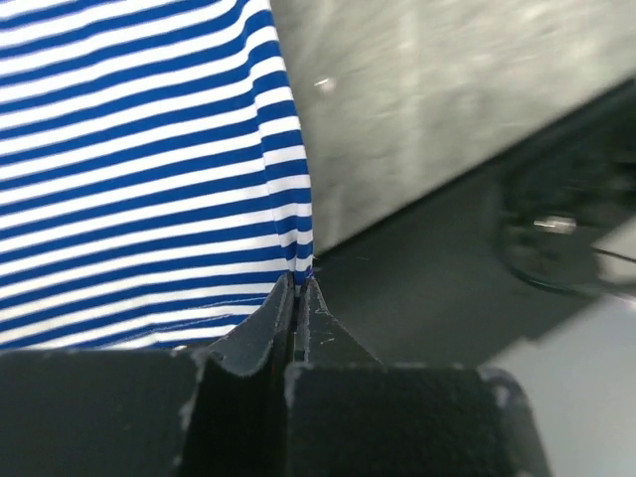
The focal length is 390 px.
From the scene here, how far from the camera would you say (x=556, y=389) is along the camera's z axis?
268 mm

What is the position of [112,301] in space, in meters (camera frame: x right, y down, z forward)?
(-0.095, 0.028, 0.180)

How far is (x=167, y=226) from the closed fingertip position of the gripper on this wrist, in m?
0.07

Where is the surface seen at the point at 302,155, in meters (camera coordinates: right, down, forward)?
(-0.006, -0.039, 0.178)

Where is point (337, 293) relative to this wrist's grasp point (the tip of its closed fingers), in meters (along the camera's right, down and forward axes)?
(0.017, 0.011, 0.061)

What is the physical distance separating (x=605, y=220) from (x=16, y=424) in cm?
29.3

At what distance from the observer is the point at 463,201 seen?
0.22 metres

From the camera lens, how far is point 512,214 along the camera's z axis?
226mm

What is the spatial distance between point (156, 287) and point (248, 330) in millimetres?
108

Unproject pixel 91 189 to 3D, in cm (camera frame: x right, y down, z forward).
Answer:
(-9.9, -2.3, 17.0)

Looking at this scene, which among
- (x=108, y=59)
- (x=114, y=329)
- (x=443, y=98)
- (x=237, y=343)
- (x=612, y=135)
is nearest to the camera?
(x=237, y=343)

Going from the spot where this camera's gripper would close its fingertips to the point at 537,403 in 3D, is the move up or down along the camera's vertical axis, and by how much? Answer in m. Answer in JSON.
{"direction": "down", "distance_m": 0.095}

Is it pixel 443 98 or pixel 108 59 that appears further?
pixel 443 98

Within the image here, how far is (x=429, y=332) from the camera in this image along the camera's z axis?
229mm

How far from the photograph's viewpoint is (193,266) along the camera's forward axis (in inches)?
7.22

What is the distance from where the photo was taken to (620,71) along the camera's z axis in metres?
0.23

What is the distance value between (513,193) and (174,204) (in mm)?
184

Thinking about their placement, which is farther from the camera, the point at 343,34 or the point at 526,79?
the point at 526,79

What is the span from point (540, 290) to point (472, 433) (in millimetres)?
252

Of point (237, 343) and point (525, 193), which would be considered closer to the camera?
point (237, 343)

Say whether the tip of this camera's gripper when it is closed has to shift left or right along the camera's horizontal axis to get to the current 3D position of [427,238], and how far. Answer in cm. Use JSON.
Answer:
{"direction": "right", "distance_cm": 6.8}

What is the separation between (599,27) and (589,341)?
200mm

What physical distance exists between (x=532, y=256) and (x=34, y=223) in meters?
0.26

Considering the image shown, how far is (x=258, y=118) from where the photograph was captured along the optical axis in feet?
0.58

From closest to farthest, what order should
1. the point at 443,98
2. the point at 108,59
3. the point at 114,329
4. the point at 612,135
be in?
the point at 108,59
the point at 114,329
the point at 443,98
the point at 612,135

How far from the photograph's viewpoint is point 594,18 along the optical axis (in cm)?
22.2

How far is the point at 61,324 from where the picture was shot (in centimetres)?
17.7
